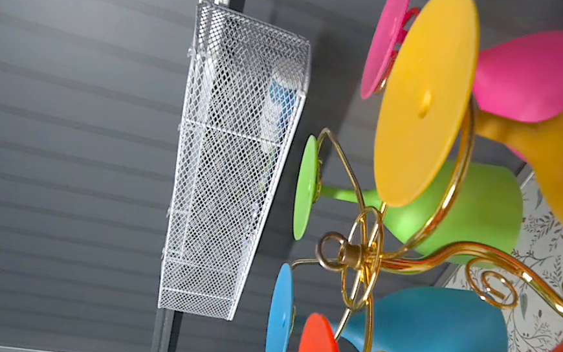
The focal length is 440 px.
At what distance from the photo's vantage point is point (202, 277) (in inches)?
23.13

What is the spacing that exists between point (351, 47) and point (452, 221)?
277 millimetres

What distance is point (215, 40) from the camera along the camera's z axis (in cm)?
42.5

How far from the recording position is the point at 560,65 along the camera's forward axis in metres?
0.22

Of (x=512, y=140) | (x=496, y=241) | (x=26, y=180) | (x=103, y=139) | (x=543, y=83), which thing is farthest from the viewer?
(x=26, y=180)

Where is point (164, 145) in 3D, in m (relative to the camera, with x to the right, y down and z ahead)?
(-0.151, -0.036, 0.624)

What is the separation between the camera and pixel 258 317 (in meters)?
0.88

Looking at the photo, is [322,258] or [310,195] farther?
[310,195]

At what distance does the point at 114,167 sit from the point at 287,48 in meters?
0.31

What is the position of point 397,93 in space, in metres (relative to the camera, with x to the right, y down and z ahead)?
(0.049, -0.032, 0.179)

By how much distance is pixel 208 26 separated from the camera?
0.45 meters

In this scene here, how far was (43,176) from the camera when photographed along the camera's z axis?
2.190 ft

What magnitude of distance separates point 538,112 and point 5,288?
897mm

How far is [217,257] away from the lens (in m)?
0.56

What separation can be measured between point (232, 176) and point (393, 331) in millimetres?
242

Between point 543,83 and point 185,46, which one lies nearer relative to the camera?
point 543,83

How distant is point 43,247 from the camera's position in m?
0.76

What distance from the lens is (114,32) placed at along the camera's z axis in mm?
532

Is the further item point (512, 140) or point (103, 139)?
point (103, 139)

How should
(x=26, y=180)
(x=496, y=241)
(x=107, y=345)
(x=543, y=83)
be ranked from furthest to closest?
(x=107, y=345) > (x=26, y=180) > (x=496, y=241) > (x=543, y=83)

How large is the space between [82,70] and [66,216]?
9.78 inches

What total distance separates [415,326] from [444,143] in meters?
0.21

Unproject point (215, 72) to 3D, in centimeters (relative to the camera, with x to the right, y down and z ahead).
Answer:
(-5.6, -8.5, 41.4)
